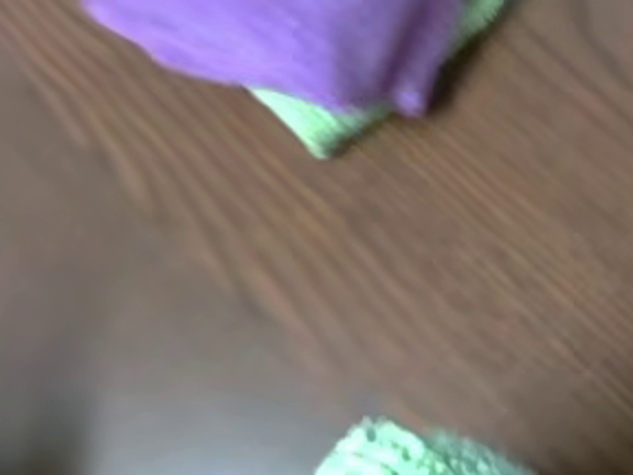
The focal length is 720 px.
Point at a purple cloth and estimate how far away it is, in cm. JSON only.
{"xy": [324, 27], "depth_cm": 30.9}
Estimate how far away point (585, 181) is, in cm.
35.6
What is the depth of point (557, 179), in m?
0.36
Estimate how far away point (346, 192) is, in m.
0.38
